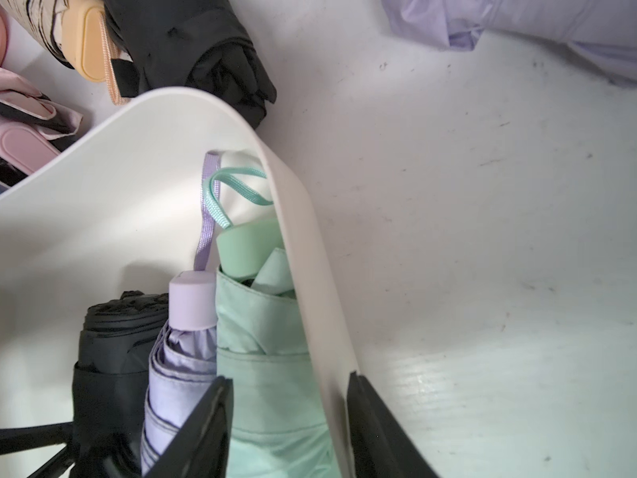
How far does the black umbrella at column 186, row 40 sit to either side of the jaws, in millimeters? -> Left: 50 millimeters.
how much further forward from fingertips to the black umbrella at column 186, row 40
(Unit: millimeters) -> 91 millimeters.
